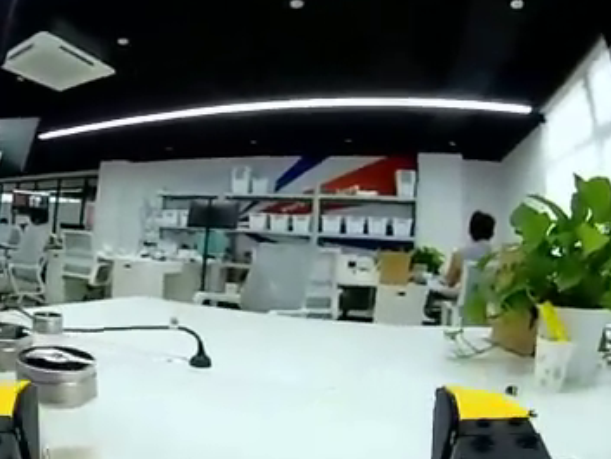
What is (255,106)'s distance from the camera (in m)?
3.765

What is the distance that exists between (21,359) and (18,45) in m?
3.318

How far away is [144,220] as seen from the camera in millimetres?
4993

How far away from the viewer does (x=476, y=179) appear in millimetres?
5046

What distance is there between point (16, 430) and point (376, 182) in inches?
211.95

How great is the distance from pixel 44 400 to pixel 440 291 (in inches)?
113.73

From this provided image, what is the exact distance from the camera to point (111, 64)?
287.3 cm

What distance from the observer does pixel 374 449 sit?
329 mm

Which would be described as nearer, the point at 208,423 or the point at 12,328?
the point at 12,328

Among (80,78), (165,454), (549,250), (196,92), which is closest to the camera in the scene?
(165,454)

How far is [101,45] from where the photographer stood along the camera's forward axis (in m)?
2.536

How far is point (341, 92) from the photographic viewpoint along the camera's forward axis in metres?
3.790

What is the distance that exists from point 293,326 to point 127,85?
11.447 ft

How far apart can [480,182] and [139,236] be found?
5.117m

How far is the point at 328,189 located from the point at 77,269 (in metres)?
3.558

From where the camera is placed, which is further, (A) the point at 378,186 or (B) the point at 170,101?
(A) the point at 378,186

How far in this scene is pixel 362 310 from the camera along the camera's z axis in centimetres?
340.2

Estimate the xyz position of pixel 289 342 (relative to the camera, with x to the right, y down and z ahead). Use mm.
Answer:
(-30, 255, 806)

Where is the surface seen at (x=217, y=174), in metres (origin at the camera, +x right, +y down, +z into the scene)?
(-1.321, -0.842, 5.369)

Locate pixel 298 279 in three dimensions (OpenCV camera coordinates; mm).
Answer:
(-34, 268, 1948)

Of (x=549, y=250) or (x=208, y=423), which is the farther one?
(x=549, y=250)

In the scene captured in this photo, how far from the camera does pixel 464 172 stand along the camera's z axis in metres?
5.098

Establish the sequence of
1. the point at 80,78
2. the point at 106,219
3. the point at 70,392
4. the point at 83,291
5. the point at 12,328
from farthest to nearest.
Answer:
the point at 106,219 > the point at 83,291 > the point at 80,78 > the point at 12,328 > the point at 70,392
